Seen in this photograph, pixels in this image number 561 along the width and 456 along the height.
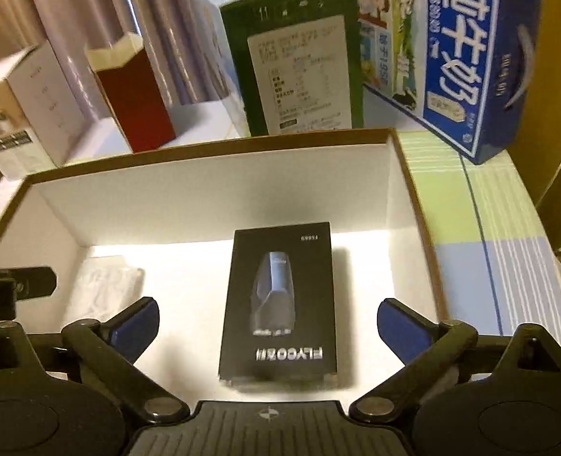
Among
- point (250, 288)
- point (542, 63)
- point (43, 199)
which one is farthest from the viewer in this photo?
point (542, 63)

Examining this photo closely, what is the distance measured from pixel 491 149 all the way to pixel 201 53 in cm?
119.7

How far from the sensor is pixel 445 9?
11.10 inches

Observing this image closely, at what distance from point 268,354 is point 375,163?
158 millimetres

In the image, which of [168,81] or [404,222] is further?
[168,81]

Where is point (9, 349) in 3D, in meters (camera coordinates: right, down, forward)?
(-0.064, 0.030, 0.065)

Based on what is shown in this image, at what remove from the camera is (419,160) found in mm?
382

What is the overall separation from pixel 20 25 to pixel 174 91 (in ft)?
2.457

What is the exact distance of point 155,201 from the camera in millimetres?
307

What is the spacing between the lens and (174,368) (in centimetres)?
27.3

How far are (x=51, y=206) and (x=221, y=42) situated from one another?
0.774 feet

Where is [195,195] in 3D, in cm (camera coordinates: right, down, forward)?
(-7.2, -2.7, 30.0)

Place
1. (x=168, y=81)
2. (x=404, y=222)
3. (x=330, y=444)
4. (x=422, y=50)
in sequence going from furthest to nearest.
(x=168, y=81) > (x=422, y=50) > (x=404, y=222) > (x=330, y=444)

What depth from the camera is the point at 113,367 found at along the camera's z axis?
69 mm

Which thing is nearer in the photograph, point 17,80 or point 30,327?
point 30,327

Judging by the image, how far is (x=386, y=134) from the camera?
24.4cm

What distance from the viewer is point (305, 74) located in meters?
0.315

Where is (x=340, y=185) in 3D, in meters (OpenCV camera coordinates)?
(0.048, -0.033, 0.284)

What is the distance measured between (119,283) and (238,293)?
12.9 centimetres

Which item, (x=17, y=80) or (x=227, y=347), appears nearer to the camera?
(x=227, y=347)

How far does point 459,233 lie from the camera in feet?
1.024

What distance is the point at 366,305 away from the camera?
0.932ft

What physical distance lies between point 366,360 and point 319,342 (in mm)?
56
